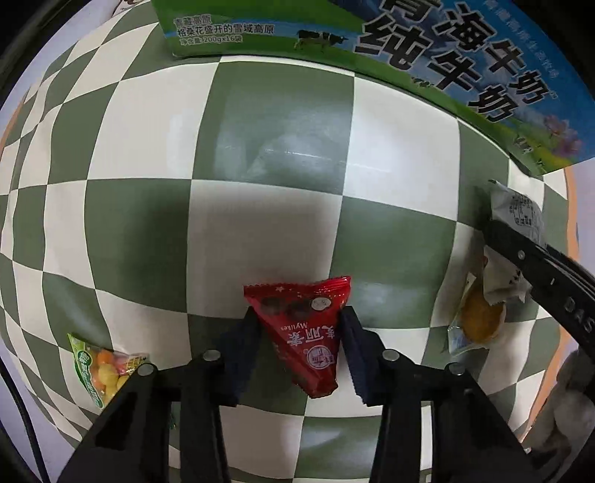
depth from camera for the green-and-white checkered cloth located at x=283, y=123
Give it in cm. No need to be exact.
10 cm from the camera.
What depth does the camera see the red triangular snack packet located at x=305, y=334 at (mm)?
About 96 mm.
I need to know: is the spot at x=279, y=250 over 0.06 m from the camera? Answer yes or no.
Yes.
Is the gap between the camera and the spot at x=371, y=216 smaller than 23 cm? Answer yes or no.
Yes.
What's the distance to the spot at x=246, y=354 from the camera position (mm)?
Depth: 81 mm.
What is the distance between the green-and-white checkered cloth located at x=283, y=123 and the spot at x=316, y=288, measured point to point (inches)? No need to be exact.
It's about 3 in.
